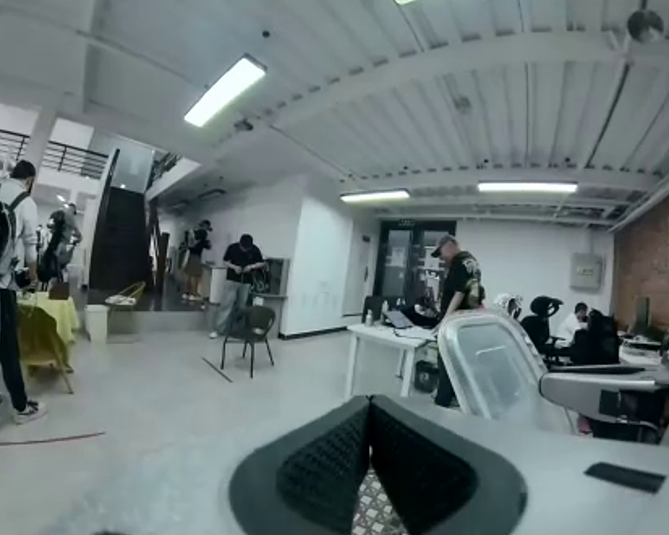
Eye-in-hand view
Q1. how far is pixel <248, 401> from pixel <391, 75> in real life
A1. Roughly 287.0 centimeters.

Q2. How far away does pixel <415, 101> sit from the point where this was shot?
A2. Roughly 200.5 centimeters.

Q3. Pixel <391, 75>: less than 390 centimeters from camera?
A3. Yes.

